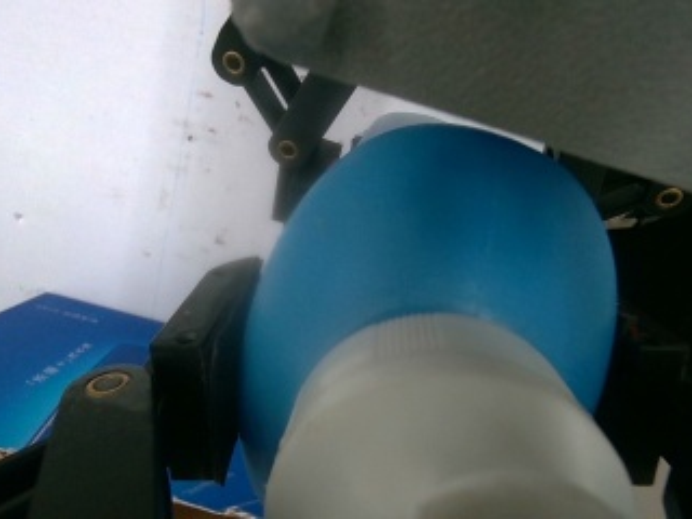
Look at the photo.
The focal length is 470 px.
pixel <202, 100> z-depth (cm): 32.5
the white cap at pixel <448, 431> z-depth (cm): 4.8
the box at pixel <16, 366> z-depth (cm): 26.9
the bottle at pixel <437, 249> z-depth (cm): 6.7
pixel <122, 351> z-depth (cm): 31.4
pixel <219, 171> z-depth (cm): 33.7
